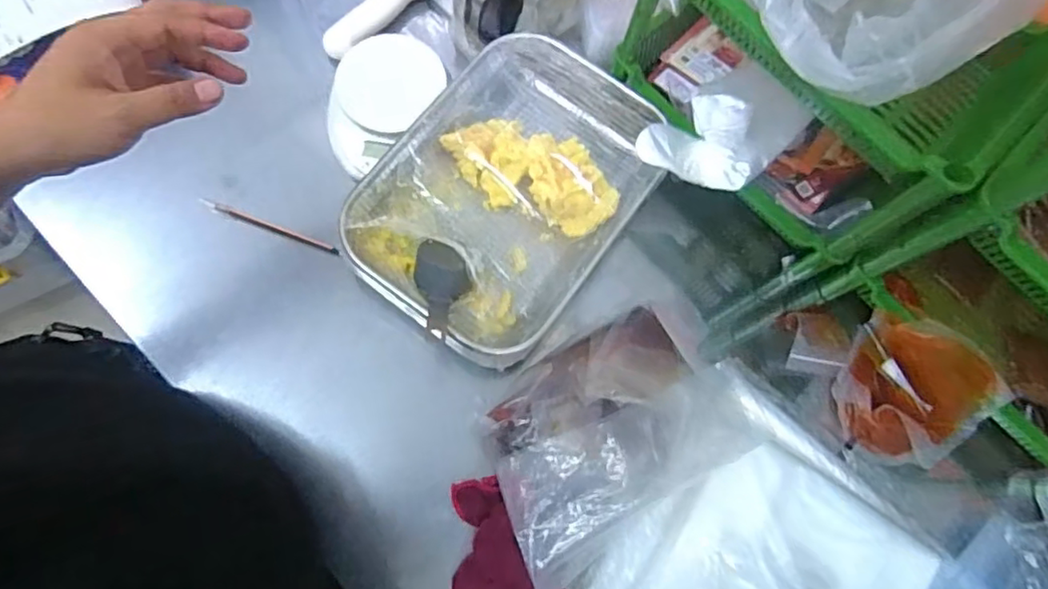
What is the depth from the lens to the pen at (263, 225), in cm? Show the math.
Edge pixels: (202, 201), (340, 254)
Real size across the view: about 14.1 cm
Apparent size = sqrt((340 - 202)^2 + (254 - 201)^2) = 148 px
Focal length: about 610 px
Distance = focal length * real size / apparent size = 610 * 14.1 / 148 = 58.1 cm
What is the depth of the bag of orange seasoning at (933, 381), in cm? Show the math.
Edge pixels: (866, 324), (1004, 405)
Real size across the view: about 14.5 cm
Apparent size = sqrt((1004 - 866)^2 + (405 - 324)^2) = 160 px
Distance = focal length * real size / apparent size = 610 * 14.5 / 160 = 55.3 cm
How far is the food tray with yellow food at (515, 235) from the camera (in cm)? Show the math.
Edge pixels: (598, 67), (410, 319)
Real size across the view: about 29.5 cm
Apparent size = sqrt((598 - 410)^2 + (319 - 67)^2) = 314 px
Distance = focal length * real size / apparent size = 610 * 29.5 / 314 = 57.3 cm
